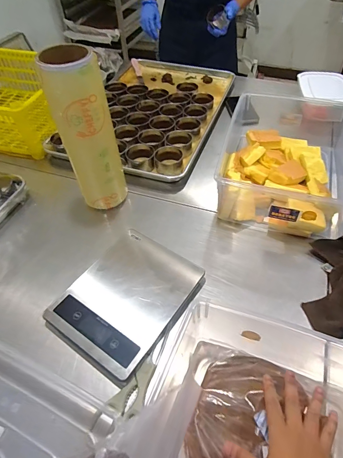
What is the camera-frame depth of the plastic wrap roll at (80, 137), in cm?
60.7
